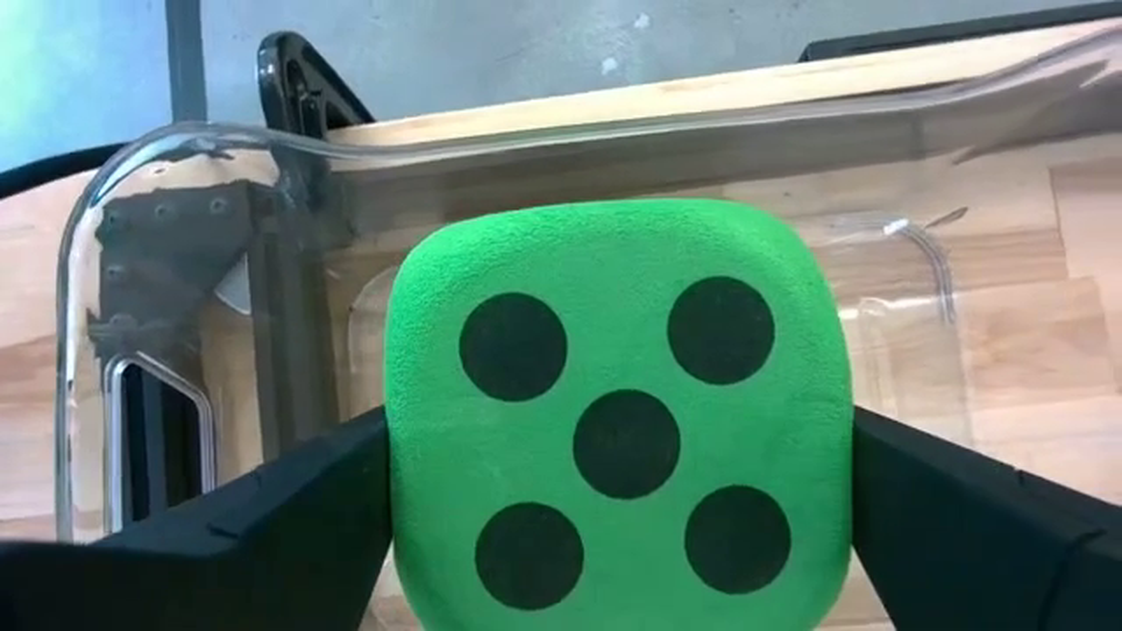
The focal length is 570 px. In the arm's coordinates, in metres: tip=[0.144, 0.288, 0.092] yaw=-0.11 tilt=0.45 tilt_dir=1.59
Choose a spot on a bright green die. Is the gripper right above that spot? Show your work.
Bright green die: at (617, 414)
Going straight down, the gripper lands at: (618, 419)
Gap right in the image ≈ 0.000 m
Gap up in the image ≈ 0.003 m
Image right, in the arm's axes = (cos(yaw), sin(yaw)) = (cos(-0.11), sin(-0.11)) = (0.994, -0.110)
Image up, in the arm's axes = (-sin(yaw), cos(yaw)) = (0.110, 0.994)
Move = gap right × image right + gap up × image up = 0.000 × (0.994, -0.110) + 0.003 × (0.110, 0.994) = (0.000, 0.003) m
Goal = tip + move = (0.144, 0.288) + (0.000, 0.003) = (0.144, 0.291) m
Length of the move = √(0.000² + 0.003²) = 0.003 m
Lined up (within 0.02 m)? 0.003 < 0.02, so yes
